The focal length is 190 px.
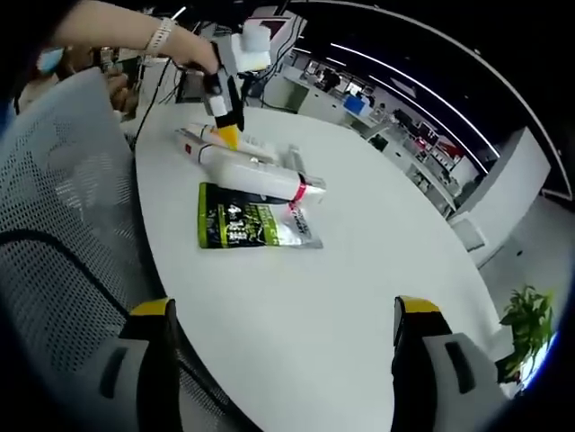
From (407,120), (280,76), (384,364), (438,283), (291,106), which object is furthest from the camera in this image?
(407,120)

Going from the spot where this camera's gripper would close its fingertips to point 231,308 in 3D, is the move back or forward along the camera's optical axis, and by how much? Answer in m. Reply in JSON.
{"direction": "forward", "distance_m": 0.028}

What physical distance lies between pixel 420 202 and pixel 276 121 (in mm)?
681

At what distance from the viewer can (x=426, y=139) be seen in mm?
3505

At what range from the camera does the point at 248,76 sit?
0.502 meters

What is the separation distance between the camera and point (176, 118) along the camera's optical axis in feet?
1.148

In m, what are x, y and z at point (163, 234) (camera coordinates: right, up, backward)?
(-0.131, -0.020, -0.174)

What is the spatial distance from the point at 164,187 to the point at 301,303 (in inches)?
8.78

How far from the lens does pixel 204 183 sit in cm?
24.7

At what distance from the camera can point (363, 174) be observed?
1.797 feet

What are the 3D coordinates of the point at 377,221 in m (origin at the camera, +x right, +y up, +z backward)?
(0.200, -0.013, -0.376)

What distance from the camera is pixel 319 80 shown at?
11.865 feet

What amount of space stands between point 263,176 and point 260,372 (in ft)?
0.762

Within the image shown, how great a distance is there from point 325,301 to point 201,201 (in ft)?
0.638

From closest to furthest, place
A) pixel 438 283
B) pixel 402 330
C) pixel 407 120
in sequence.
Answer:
pixel 402 330, pixel 438 283, pixel 407 120

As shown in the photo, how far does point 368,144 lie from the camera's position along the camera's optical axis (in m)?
0.979

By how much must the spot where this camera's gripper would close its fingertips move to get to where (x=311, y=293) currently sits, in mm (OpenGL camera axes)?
(18, -33, -72)

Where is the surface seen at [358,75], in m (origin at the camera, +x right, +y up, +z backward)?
(2.091, 4.036, -4.023)

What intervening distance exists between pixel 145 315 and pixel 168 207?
0.158 m

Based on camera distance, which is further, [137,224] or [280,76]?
[280,76]

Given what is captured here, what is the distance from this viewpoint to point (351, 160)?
586 mm

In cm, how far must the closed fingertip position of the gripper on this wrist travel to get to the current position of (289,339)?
6.9

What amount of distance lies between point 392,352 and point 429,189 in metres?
4.734

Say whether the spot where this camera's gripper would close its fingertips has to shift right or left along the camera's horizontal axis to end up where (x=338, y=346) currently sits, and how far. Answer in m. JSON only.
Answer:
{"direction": "right", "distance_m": 0.046}

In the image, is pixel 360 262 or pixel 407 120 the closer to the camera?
pixel 360 262

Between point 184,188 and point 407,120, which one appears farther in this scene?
point 407,120

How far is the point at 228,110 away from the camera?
0.239 metres
